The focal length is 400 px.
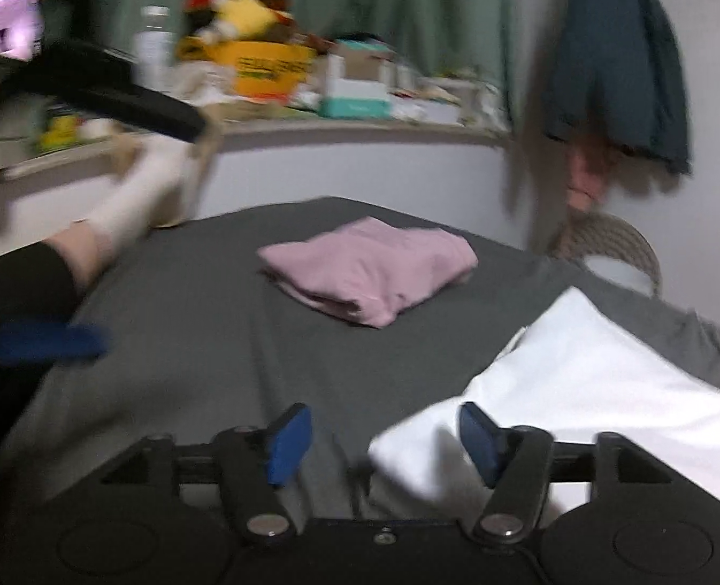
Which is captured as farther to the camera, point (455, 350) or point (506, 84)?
point (506, 84)

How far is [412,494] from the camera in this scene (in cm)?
13.8

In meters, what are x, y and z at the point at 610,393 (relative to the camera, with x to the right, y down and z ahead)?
(0.125, 0.049, 0.165)

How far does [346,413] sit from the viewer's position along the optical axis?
233mm

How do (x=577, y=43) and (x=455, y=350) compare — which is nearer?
(x=455, y=350)

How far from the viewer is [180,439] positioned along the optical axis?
20.2 cm

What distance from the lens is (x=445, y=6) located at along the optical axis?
3.452 feet

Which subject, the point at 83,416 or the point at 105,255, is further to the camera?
the point at 105,255

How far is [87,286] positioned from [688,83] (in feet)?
5.600

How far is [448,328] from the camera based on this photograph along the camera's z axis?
1.057 feet

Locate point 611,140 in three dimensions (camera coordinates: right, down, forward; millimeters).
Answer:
(700, -446, 899)

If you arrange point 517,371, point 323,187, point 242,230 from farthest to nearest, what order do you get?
1. point 323,187
2. point 242,230
3. point 517,371

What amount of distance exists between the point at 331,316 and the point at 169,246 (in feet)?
0.950

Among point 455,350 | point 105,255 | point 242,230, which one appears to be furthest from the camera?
point 242,230

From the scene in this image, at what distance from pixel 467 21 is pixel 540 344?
1.196 meters

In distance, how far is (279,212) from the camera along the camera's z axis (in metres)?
0.634

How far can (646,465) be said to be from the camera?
0.215ft

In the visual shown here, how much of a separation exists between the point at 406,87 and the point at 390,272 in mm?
1079

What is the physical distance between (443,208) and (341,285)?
79.1cm

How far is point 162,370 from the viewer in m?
0.258

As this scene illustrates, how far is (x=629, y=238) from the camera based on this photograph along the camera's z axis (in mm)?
1245

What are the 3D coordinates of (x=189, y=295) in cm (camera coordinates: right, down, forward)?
(-16.8, 0.2, 36.4)

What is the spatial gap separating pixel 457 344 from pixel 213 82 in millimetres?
637
